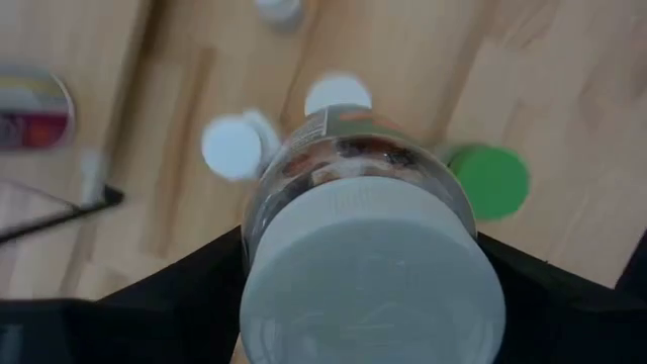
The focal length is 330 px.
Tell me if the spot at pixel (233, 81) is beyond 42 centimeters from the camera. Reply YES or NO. NO.
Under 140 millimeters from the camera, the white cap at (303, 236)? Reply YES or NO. YES.
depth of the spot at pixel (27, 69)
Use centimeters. Approximately 24.0 centimeters.
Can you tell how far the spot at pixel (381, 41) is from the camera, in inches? Approximately 10.9 inches.
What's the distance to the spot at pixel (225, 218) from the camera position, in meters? Approximately 0.304 meters.
